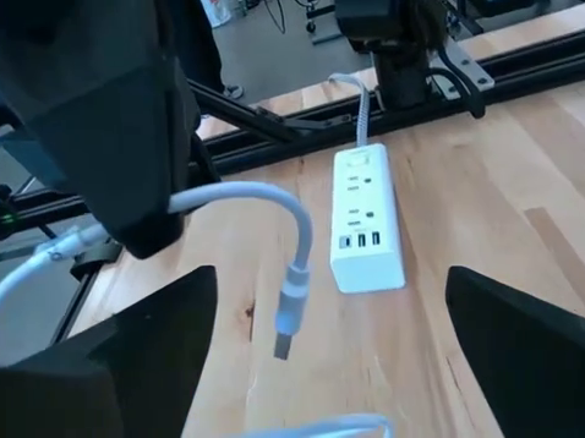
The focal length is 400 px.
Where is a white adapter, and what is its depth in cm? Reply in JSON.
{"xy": [366, 258], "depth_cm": 27.2}
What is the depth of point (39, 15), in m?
0.085
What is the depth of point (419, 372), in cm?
23.9
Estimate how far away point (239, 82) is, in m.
2.533
